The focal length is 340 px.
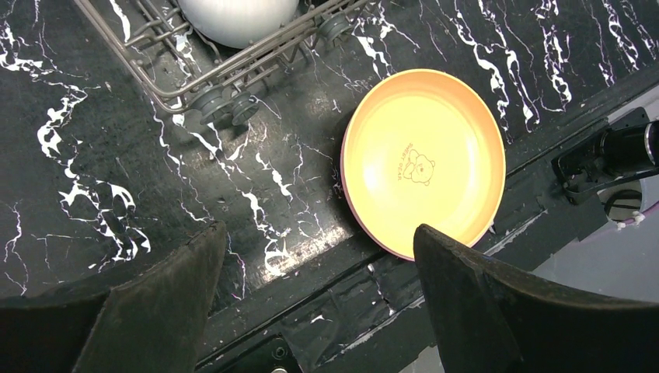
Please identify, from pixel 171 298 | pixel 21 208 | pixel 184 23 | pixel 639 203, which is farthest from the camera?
pixel 639 203

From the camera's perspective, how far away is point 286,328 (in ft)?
1.10

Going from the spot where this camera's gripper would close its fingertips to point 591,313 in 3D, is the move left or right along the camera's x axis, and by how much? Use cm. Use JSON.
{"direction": "right", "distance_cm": 4.4}

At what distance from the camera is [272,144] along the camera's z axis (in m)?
0.34

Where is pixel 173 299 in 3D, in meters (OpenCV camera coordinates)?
(-0.044, 0.033, 0.099)

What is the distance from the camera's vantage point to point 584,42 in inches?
19.09

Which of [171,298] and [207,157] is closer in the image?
[171,298]

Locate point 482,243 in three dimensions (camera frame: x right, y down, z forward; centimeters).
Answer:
(19.3, 6.5, 40.5)

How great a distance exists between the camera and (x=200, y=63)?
1.072 ft

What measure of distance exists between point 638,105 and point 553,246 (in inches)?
11.13

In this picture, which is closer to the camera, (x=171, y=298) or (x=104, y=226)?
(x=171, y=298)

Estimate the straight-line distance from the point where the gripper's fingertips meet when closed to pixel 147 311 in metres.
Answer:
0.08

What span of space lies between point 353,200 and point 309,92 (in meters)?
0.13

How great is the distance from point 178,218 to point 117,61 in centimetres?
15.5

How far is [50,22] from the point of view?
0.959ft

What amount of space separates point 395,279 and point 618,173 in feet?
1.15

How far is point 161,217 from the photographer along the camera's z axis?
306 millimetres

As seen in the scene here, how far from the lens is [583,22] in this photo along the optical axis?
48.7 cm

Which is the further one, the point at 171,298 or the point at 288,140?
the point at 288,140

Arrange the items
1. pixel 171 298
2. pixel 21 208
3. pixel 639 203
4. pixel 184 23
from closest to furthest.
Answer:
pixel 171 298
pixel 21 208
pixel 184 23
pixel 639 203

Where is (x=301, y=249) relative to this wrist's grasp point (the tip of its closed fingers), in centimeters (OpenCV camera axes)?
(-2.0, 4.3, 19.2)

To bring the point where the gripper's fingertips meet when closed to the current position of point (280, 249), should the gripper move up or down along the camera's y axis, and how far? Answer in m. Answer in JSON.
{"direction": "down", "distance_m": 0.041}

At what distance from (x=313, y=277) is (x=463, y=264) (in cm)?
26.2

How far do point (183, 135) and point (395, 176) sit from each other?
0.719 ft

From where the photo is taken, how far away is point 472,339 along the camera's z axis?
92 millimetres

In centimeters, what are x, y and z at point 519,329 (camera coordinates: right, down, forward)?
(4.1, 3.0, 7.0)

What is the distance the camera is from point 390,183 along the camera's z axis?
36.0cm
